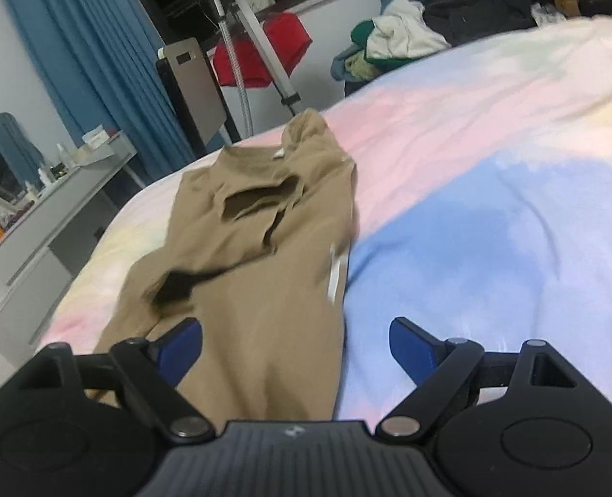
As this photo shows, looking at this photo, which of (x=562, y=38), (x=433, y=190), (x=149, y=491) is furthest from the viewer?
(x=562, y=38)

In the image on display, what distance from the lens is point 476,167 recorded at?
318 millimetres

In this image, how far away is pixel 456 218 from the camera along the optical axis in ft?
0.918

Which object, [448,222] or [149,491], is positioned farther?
[448,222]

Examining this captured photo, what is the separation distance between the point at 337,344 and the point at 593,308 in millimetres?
168

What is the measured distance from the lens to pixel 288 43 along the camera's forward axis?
1189 mm

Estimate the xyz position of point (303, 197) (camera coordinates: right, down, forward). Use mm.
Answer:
(-2, -52, 369)

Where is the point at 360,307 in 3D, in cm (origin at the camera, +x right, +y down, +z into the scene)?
(3.9, 4.2, 25.4)

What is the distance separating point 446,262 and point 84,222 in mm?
2016

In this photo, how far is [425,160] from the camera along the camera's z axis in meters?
0.368

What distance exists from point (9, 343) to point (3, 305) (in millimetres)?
189

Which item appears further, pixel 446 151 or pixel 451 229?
pixel 446 151

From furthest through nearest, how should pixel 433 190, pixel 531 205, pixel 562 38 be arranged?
pixel 562 38
pixel 433 190
pixel 531 205

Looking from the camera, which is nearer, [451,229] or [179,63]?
[451,229]

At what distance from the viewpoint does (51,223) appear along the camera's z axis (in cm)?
116.6

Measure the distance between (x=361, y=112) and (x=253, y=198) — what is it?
246 mm

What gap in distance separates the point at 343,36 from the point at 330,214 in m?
1.483

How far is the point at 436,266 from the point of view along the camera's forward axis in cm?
25.3

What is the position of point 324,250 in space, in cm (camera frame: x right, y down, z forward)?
(1.5, 0.2, 29.6)

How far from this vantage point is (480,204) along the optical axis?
28.0cm

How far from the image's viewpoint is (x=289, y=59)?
1.213 m

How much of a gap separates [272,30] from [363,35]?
0.361m

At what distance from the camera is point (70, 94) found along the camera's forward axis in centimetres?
162.3
